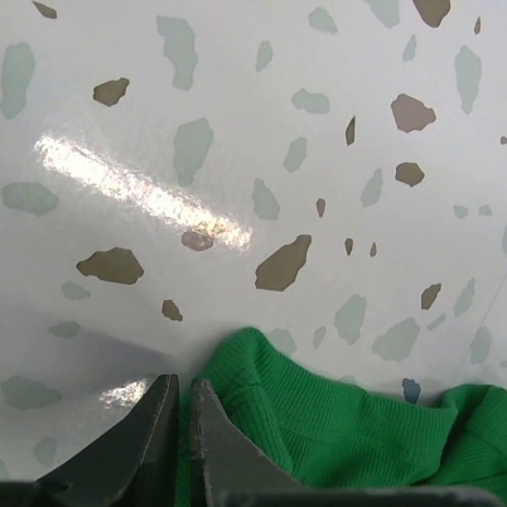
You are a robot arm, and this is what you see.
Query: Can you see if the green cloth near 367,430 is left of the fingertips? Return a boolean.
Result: false
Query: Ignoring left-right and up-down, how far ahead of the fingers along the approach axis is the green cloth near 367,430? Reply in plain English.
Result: About 1.5 cm, forward only.
